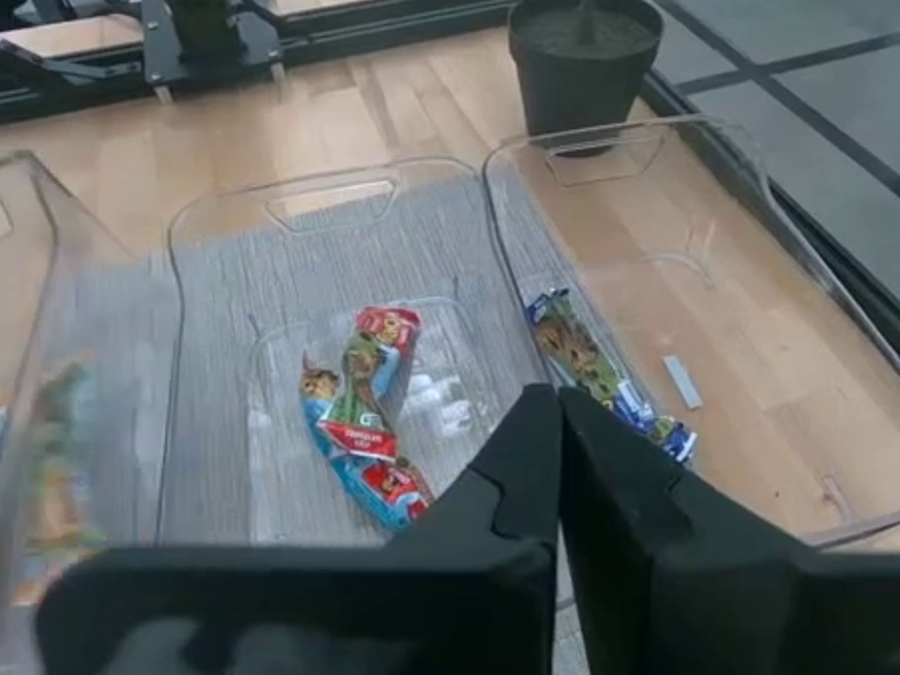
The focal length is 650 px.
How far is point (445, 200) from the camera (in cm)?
51.3
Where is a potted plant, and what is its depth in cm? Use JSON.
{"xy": [586, 28], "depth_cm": 50.5}
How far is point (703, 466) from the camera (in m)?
0.365
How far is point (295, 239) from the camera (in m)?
0.486
